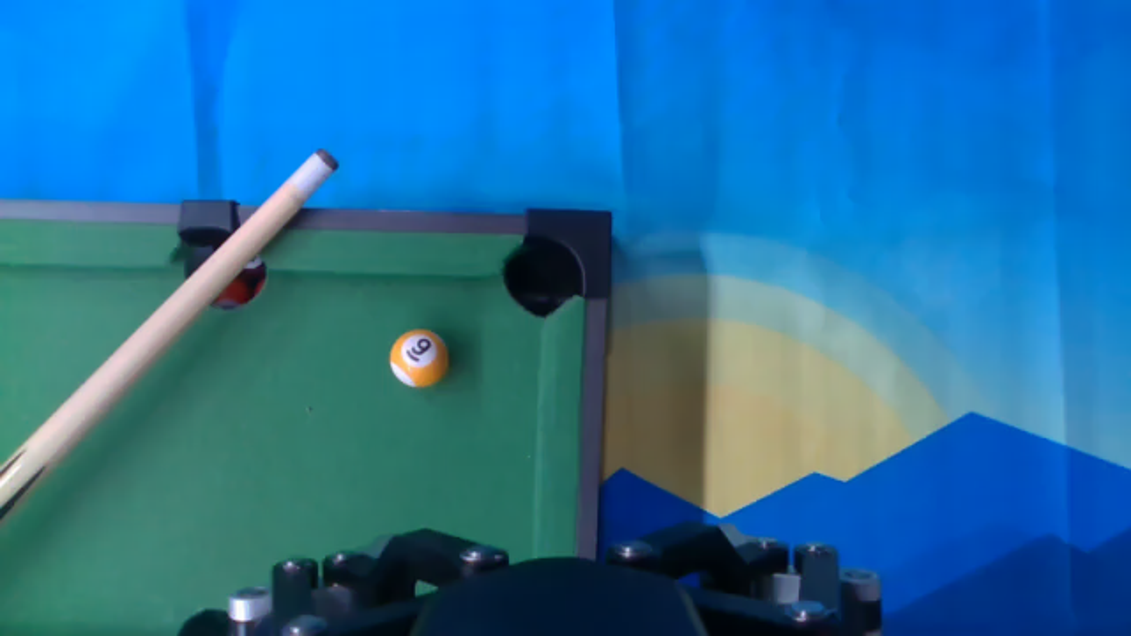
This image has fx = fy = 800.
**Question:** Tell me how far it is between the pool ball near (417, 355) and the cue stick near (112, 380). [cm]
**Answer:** 13 cm or so.

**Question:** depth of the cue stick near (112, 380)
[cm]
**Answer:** It's roughly 34 cm from the lens.

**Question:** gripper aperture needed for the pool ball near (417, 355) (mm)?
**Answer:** 24 mm wide.

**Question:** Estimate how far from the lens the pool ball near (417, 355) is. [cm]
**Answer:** About 34 cm from the camera.

